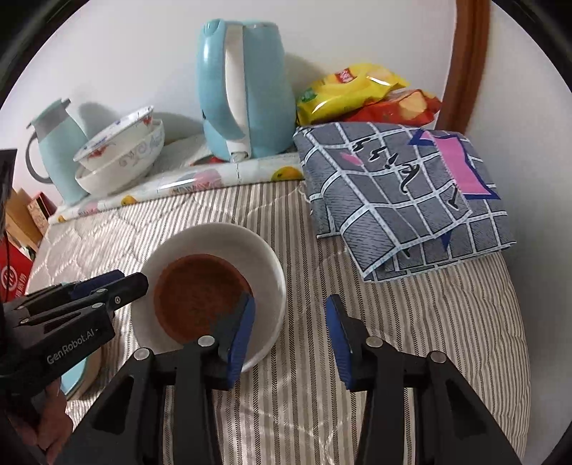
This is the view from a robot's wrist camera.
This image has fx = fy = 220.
The image puts the folded grey checked cloth near [404, 193] at a depth of eight inches.
The image puts the light blue kettle near [243, 89] at a depth of eight inches.
The image puts the white bowl near [229, 236] at a depth of seven inches.
The image puts the surface at [280, 70] at a depth of nine inches.
The image puts the surface at [264, 233] at a depth of nine inches.
The image puts the surface at [223, 71] at a depth of six inches.
Seen from the camera, the surface at [149, 105] lies at a depth of twelve inches.
